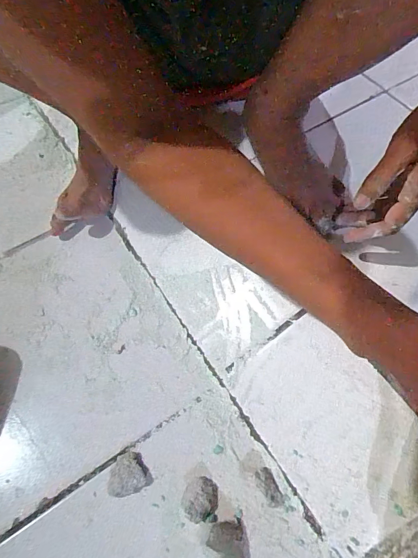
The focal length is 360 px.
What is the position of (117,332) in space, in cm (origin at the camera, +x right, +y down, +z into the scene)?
(-10.6, 6.2, 41.3)

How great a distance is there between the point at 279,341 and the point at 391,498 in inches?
6.36

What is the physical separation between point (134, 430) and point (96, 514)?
7.6cm

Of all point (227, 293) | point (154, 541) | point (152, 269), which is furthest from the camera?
point (152, 269)

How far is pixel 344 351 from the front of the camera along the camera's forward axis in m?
0.347

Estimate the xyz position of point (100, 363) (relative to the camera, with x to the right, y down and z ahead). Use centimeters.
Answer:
(-11.9, 9.3, 39.3)

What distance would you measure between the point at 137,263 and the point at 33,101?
384 mm

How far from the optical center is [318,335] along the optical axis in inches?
14.15

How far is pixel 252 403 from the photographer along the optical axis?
360 millimetres

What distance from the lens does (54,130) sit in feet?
1.857

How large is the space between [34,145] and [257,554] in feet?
1.987

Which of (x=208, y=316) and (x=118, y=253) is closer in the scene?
(x=208, y=316)

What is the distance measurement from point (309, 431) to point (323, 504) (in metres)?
0.061

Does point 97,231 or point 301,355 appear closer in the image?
point 301,355

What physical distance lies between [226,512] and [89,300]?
0.270m

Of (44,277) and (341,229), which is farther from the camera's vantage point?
(44,277)

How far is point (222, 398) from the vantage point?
375mm

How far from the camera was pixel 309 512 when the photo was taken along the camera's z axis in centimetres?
32.5

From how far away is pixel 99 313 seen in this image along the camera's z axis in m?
0.424

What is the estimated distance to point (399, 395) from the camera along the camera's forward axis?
321mm

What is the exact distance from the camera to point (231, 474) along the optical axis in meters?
0.342

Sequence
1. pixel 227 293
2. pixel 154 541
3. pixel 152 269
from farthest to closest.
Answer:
pixel 152 269
pixel 227 293
pixel 154 541

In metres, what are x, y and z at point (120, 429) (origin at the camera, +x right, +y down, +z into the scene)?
(-0.091, 0.154, 0.365)
